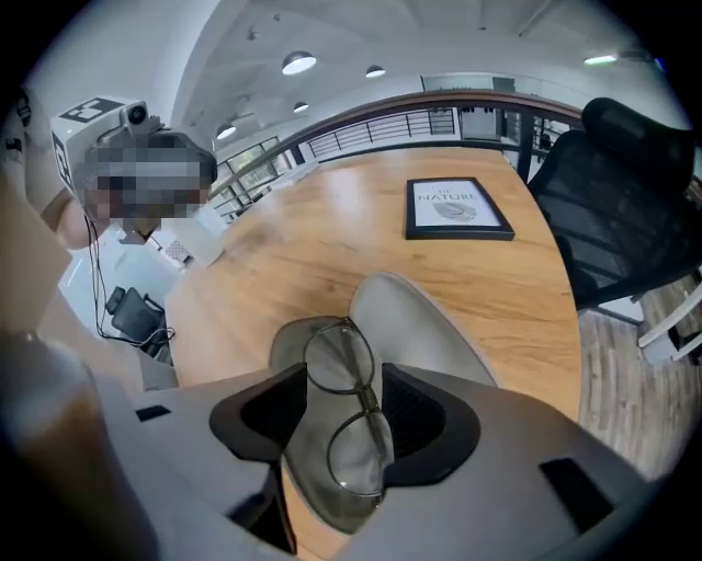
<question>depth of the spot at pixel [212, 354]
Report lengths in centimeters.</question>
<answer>About 22 cm.</answer>
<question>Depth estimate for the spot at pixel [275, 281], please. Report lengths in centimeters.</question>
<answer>The spot at pixel [275, 281] sits about 28 cm away.</answer>
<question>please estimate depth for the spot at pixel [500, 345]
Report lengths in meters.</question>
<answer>About 0.12 m.</answer>
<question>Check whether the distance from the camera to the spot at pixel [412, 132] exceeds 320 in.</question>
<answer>No</answer>
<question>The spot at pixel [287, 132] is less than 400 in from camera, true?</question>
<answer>Yes</answer>
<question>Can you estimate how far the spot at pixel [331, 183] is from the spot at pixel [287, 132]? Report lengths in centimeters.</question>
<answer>About 736 cm, straight-line.</answer>
